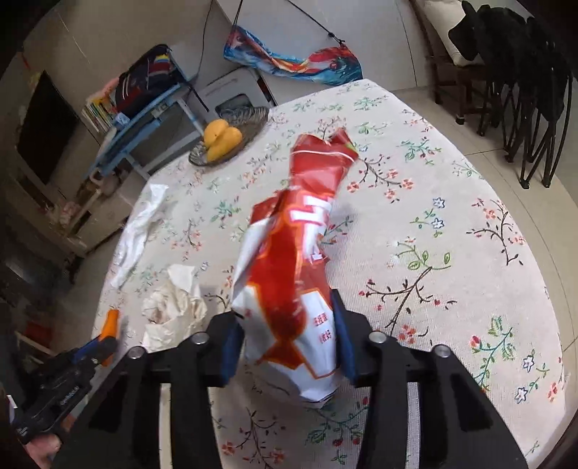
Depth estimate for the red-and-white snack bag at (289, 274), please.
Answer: I'd estimate 8.3 cm.
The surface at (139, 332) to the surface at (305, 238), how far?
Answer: Looks like 20.6 cm.
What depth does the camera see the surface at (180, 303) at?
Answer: The depth is 12.8 cm.
